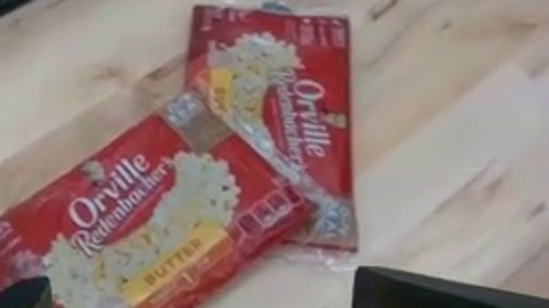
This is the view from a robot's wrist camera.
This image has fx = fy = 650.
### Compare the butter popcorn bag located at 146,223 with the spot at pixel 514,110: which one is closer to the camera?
The closer one is the butter popcorn bag located at 146,223.

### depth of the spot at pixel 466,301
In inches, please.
About 3.3 in from the camera.

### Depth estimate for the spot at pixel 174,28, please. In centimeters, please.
About 42.0 cm.

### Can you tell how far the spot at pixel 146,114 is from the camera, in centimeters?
The depth is 38.1 cm.

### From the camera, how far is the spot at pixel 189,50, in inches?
Close to 16.3 in.

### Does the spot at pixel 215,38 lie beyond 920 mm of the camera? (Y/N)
N

